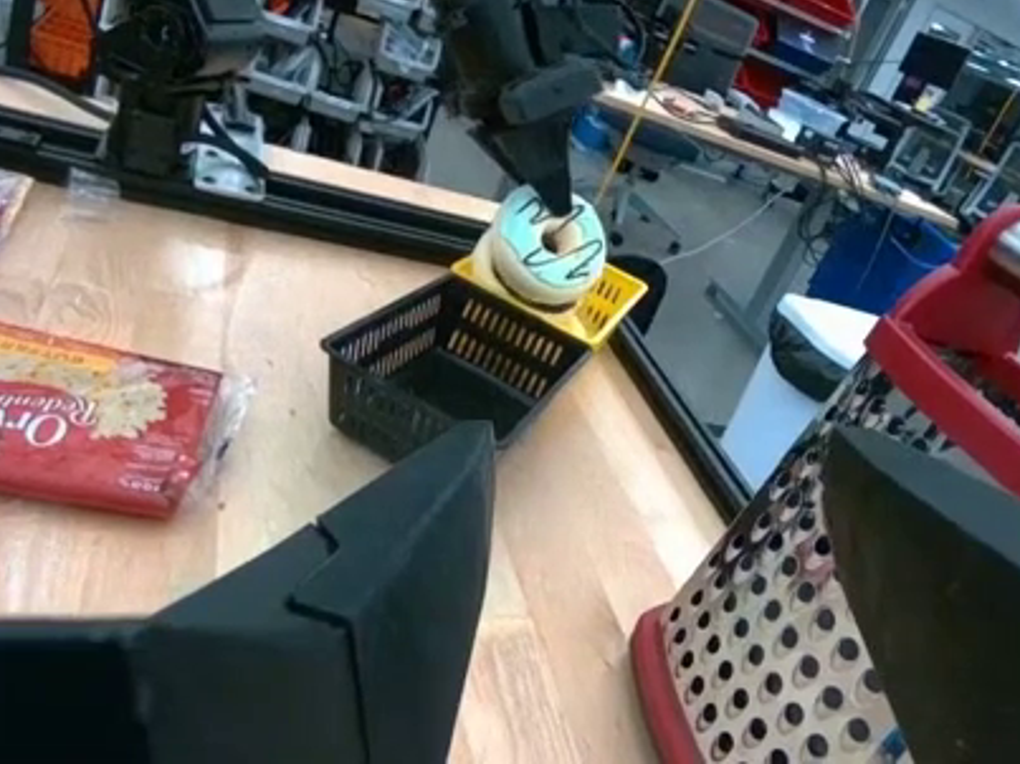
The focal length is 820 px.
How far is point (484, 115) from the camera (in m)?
0.520
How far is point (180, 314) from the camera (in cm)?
47.8
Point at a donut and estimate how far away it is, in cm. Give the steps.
Position in the image: (540, 249)
Edges: (493, 223), (601, 272)
Apparent size = sqrt((601 - 493)**2 + (272 - 223)**2) = 119 px
Physical size ~ 8.0 cm
Distance = focal length * physical size / apparent size = 820 * 8.0 / 119 = 55.1 cm
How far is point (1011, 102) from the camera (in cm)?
471.0
